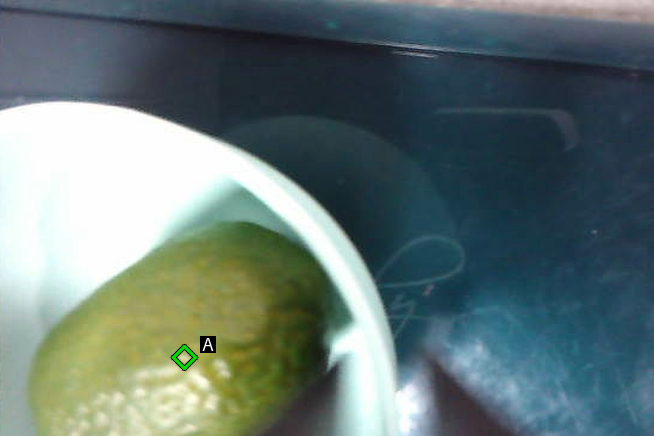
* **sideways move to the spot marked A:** left: 0.04 metres
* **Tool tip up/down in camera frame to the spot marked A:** up
